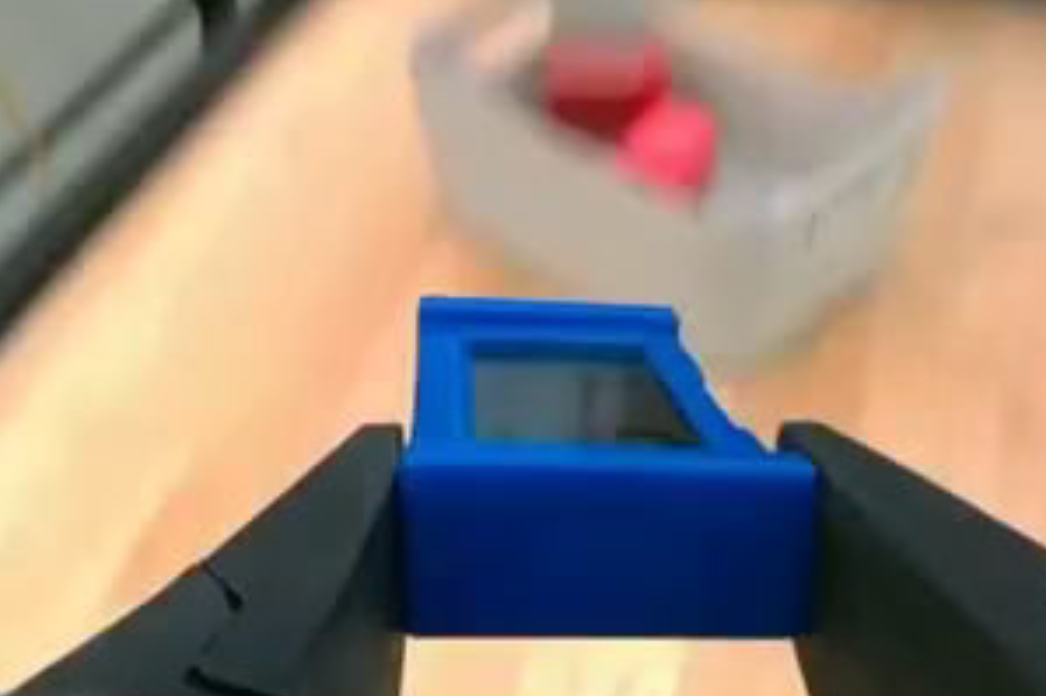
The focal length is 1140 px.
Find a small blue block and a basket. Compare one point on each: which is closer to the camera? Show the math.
Small blue block: at (603, 515), depth ≈ 9.4 cm
Basket: at (760, 253), depth ≈ 38.7 cm
Compare the depths: 9.4 < 38.7
Closer: small blue block
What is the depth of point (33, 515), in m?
0.41
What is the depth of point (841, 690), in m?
0.09
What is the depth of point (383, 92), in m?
0.62
